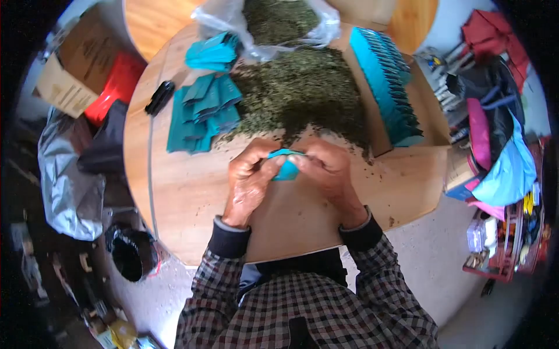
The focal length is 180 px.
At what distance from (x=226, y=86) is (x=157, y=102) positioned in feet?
0.680

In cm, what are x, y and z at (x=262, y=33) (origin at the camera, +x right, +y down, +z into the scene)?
(-5.3, -39.3, 35.4)

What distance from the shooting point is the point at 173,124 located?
33.7cm

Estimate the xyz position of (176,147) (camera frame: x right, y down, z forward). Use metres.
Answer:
(-0.225, -0.073, 0.329)

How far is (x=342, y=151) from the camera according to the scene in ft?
0.850

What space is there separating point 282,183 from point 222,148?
155 millimetres

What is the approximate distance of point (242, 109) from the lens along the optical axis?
365 mm

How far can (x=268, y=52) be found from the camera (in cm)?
34.7

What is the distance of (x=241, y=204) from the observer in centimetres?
27.9

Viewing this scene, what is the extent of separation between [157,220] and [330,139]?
454 mm

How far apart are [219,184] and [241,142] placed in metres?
0.102

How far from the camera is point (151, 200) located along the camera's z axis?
1.155 feet

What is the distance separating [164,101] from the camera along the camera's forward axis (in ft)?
1.221

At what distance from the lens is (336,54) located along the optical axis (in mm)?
431

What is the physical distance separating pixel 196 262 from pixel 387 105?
0.533 metres

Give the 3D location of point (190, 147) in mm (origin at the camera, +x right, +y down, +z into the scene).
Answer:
(-196, -72, 343)

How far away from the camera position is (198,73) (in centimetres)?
39.3

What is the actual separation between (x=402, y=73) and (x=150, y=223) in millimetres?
693
